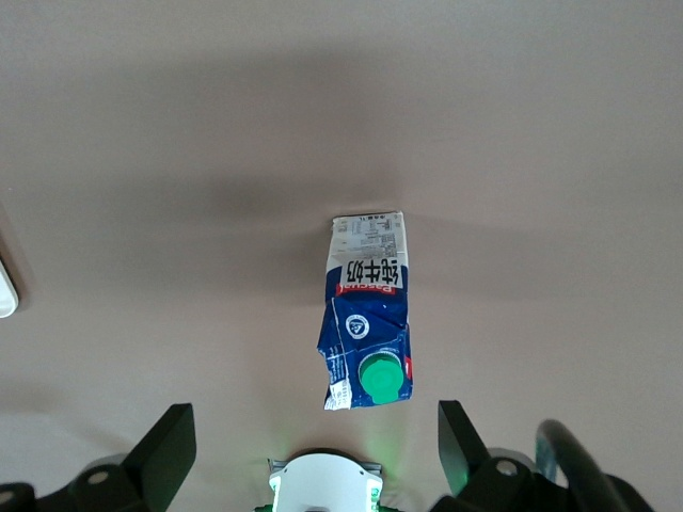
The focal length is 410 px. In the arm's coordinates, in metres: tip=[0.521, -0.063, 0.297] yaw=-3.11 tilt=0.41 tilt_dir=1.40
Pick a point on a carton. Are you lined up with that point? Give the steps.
Carton: at (368, 321)
Spot straight below the gripper: (354, 172)
Gap right in the picture ≈ 0.018 m
Gap up in the picture ≈ -0.055 m
Picture right, in the arm's axes = (cos(yaw), sin(yaw)) = (cos(-3.11), sin(-3.11)) = (-1.000, -0.032)
Picture up, in the arm's axes = (-sin(yaw), cos(yaw)) = (0.032, -1.000)
Move = gap right * picture right + gap up * picture up = 0.018 * (-1.000, -0.032) + (-0.055) * (0.032, -1.000) = (-0.020, 0.054) m
New position = tip + move = (0.521, -0.063) + (-0.020, 0.054) = (0.501, -0.009) m
Distance to move = sqrt((-0.020)^2 + 0.054^2) = 0.058 m
Lined up (within 0.02 m)? 0.058 >= 0.02, so no
